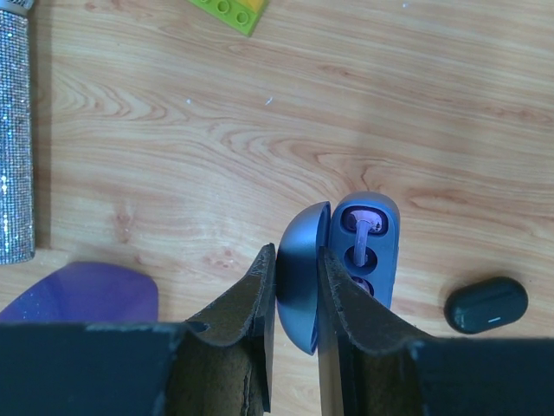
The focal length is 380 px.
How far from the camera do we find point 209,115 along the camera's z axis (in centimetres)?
30.4

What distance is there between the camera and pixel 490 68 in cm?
28.0

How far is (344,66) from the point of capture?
28.9cm

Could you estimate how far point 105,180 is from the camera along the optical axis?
319 mm

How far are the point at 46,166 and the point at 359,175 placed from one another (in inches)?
10.20

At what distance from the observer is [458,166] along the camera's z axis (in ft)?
0.960

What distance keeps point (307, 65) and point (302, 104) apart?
0.098ft

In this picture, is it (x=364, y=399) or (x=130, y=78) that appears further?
(x=130, y=78)

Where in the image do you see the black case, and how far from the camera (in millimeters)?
(486, 304), 285 millimeters

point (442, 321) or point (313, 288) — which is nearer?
point (313, 288)

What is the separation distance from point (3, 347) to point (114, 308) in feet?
0.893

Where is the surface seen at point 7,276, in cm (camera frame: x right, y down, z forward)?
(-23.5, 5.9, 34.0)

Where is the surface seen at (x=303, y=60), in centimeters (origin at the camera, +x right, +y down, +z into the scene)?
(2.1, -11.5, 29.1)

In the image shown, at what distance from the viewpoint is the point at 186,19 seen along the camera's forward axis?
0.294 metres

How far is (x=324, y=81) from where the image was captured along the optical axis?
0.958ft

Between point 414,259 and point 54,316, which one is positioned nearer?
point 54,316

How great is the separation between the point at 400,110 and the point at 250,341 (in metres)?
0.268

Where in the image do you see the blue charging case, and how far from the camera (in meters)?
(370, 251), 0.144 meters

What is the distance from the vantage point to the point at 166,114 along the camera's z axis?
307 millimetres
